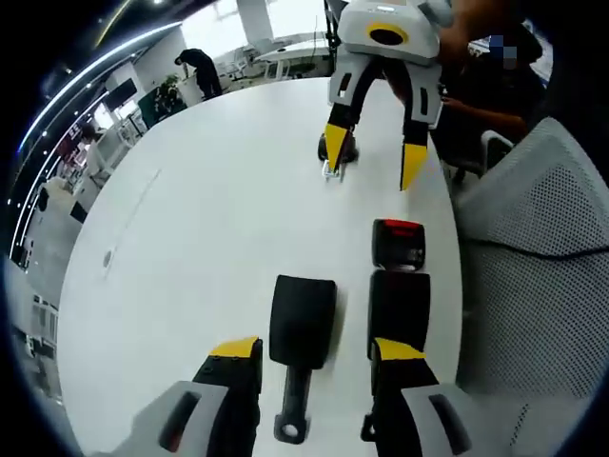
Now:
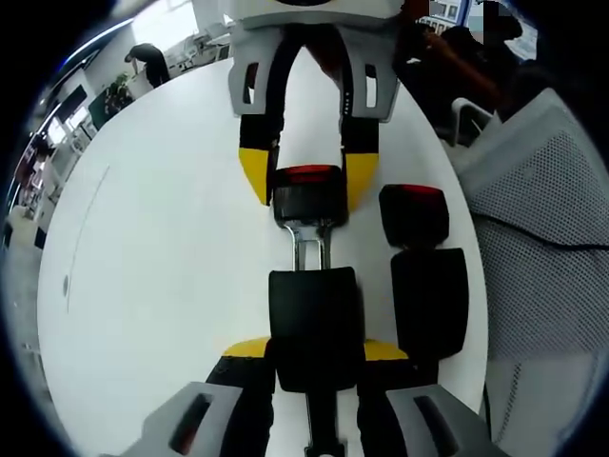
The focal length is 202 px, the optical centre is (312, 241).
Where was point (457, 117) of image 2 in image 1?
[485, 148]
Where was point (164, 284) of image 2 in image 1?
[202, 273]
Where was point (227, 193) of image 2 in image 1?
[260, 214]
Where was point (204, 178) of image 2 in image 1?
[243, 199]
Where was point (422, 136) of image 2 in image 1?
[427, 174]
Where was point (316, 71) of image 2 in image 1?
hidden
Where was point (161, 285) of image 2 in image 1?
[200, 273]
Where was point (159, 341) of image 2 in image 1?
[189, 314]
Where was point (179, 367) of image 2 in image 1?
[200, 335]
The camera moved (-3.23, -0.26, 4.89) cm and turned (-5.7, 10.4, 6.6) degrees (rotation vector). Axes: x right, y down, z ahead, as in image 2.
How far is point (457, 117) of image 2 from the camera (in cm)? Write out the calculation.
In image 1: (485, 148)
Lens distortion: too large to triangulate
Depth: about 48.3 cm
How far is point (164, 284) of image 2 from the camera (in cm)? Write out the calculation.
In image 1: (202, 273)
Lens distortion: too large to triangulate
Depth: about 13.7 cm
